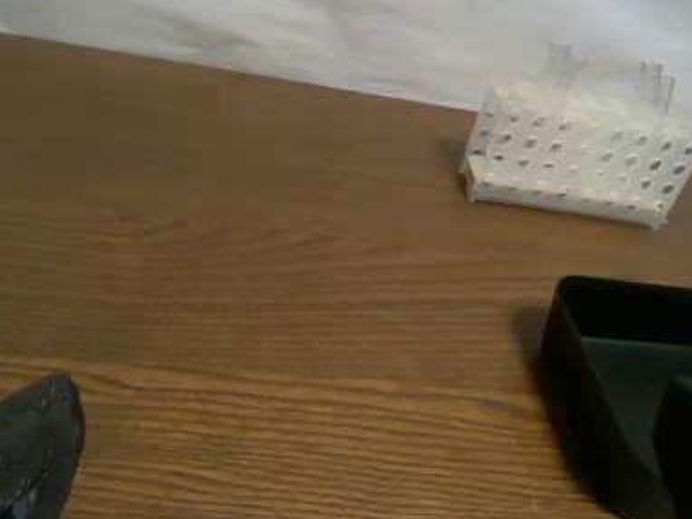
Lateral offset direction of the rack located at (581, 161) relative to the TCP: left or right? Answer: right
Teleop check — nudging the hand 0.2 metres forward, would it still be short of the rack located at (581, 161)? Answer: yes
